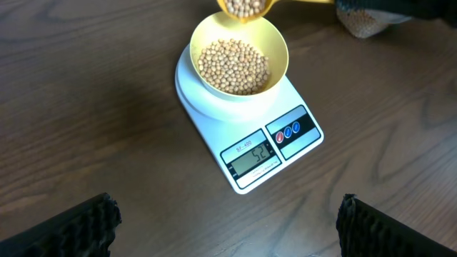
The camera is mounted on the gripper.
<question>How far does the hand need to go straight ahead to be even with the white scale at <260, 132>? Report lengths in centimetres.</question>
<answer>about 20.9 centimetres</answer>
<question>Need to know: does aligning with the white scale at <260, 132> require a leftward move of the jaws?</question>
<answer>no</answer>
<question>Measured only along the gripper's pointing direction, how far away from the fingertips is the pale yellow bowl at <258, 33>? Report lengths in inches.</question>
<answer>about 10.3 inches</answer>
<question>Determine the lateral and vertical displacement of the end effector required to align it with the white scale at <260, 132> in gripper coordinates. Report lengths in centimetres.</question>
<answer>right: 4.1 centimetres; down: 7.1 centimetres</answer>
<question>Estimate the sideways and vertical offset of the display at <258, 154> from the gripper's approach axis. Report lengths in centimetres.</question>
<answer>right: 3.7 centimetres; down: 9.4 centimetres</answer>
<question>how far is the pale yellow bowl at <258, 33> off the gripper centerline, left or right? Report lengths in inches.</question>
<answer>right: 1.4 inches</answer>
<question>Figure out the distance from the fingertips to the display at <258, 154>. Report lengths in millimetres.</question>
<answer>about 216 millimetres</answer>
